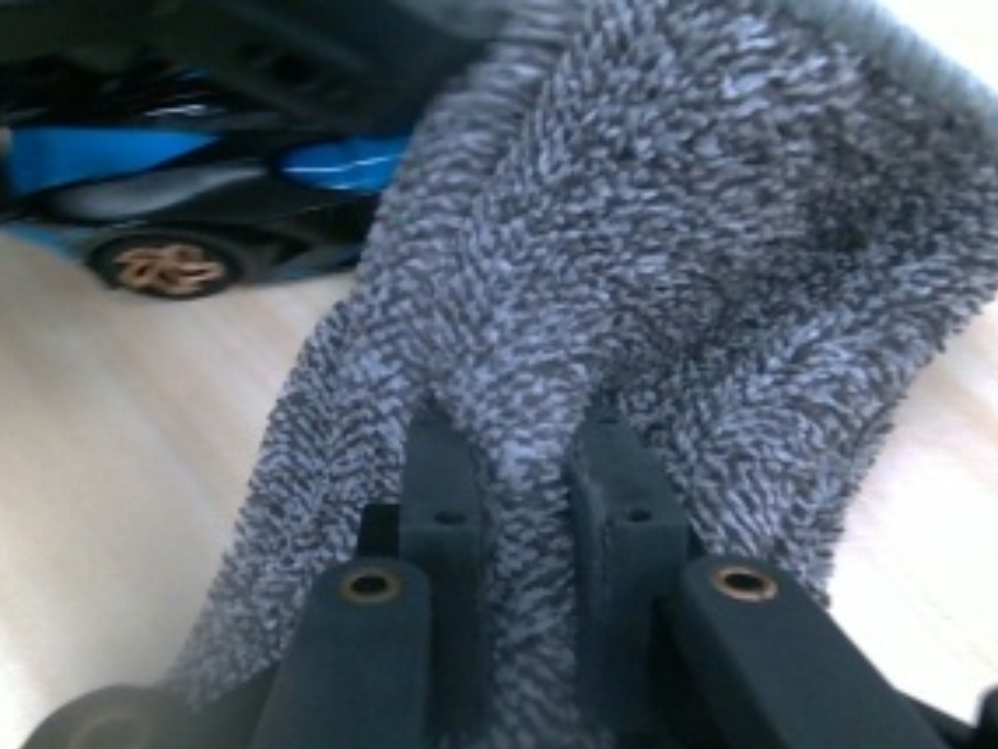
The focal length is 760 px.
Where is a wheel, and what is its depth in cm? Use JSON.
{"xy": [176, 267], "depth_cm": 13.0}
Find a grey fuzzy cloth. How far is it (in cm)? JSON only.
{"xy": [719, 201], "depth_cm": 7.7}
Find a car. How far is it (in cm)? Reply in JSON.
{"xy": [183, 187], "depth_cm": 11.7}
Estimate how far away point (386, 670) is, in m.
0.058
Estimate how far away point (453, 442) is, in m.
0.083
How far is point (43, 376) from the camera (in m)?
0.138
